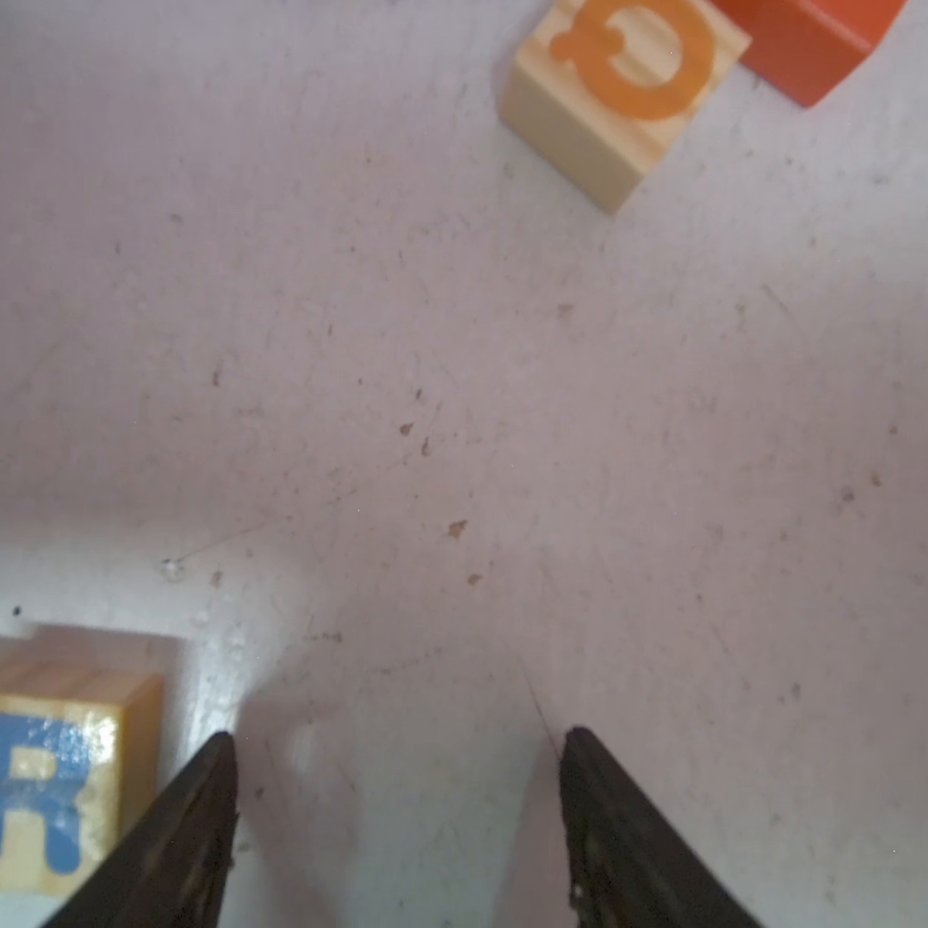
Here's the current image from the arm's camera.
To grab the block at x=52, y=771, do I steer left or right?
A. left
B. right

A

